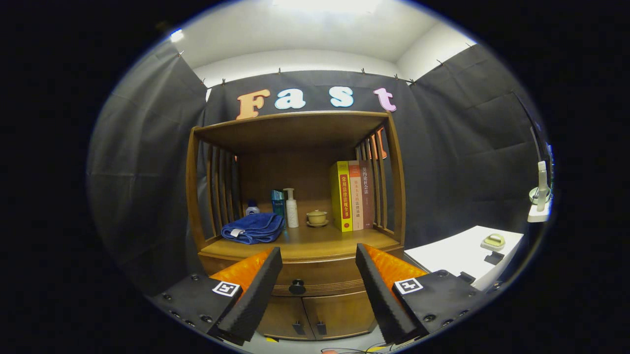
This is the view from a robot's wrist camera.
Which is farther out, the saucer seen at (318, 225) or the shut drawer seen at (315, 278)?
=> the saucer
How much further away from here is pixel (393, 96) than the wooden cabinet seen at (295, 231)?
=> approximately 63.1cm
I need to know which of the small bottle seen at (252, 208) and the folded blue towel seen at (253, 227) is farther from the camera.
=> the small bottle
From where this photo was taken, how far away is the white pump bottle seen at (291, 208)?
=> approximately 66.5cm
Compute the depth difference, pixel (331, 91) minus pixel (280, 224).
=> approximately 66.3cm
